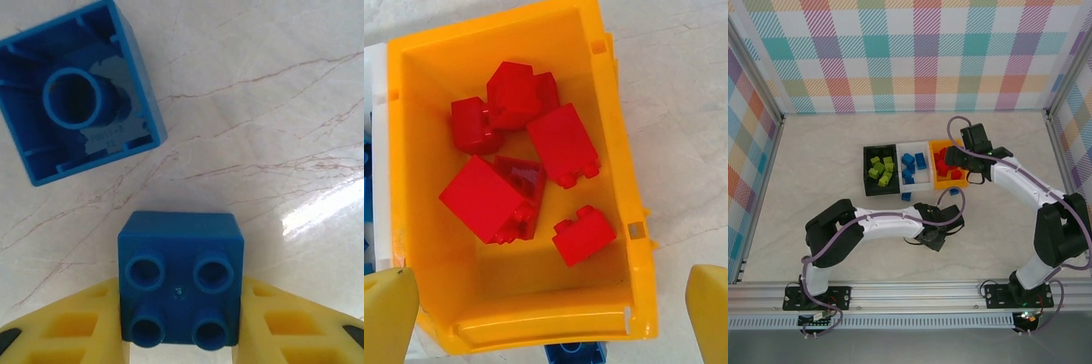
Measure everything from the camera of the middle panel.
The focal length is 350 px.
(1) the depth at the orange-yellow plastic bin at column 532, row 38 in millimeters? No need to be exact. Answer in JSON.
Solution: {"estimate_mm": 192}
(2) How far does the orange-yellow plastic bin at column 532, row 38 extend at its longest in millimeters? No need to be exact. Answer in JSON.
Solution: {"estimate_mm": 177}
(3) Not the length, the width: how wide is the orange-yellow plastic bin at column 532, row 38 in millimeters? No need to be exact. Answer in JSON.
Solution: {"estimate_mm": 122}
